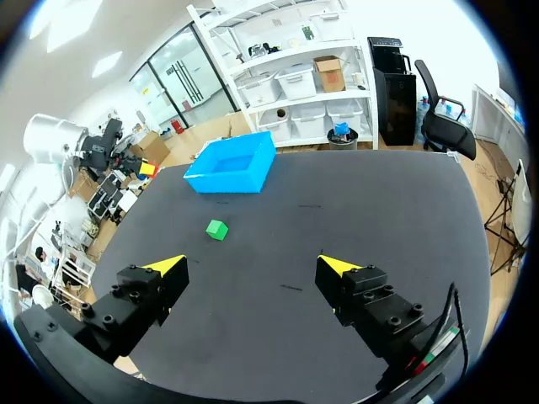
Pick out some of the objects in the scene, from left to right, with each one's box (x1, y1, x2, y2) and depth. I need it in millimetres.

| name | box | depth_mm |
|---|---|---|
| brown cardboard box | [130, 131, 170, 164] | 3078 |
| blue plastic bin | [184, 131, 276, 193] | 532 |
| green cube | [205, 220, 228, 241] | 352 |
| white plastic storage box | [237, 72, 281, 107] | 1250 |
| white storage shelf | [247, 88, 371, 114] | 1130 |
| white plastic storage box | [259, 109, 291, 144] | 1521 |
| white plastic storage box | [275, 64, 317, 100] | 1084 |
| white storage shelf | [275, 116, 373, 148] | 1272 |
| white plastic storage box | [291, 102, 326, 138] | 1360 |
| brown cardboard box | [314, 56, 345, 93] | 950 |
| white plastic storage box | [327, 98, 363, 134] | 1234 |
| trash can | [328, 129, 358, 150] | 1216 |

